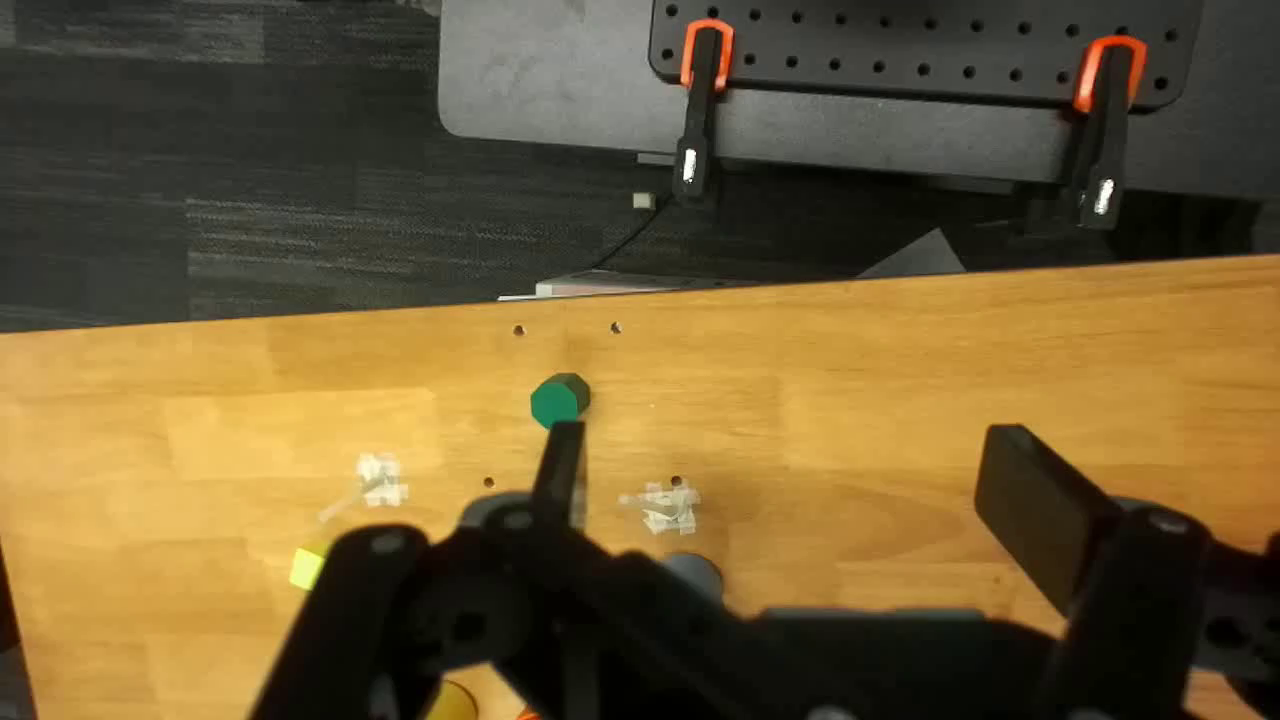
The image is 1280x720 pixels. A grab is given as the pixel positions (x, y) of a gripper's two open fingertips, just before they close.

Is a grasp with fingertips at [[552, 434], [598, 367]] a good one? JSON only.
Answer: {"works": true}

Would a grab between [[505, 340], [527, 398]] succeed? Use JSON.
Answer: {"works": false, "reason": "finger_hits_object"}

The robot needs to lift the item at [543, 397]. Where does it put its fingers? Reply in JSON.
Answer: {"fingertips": [[552, 361], [573, 419]]}

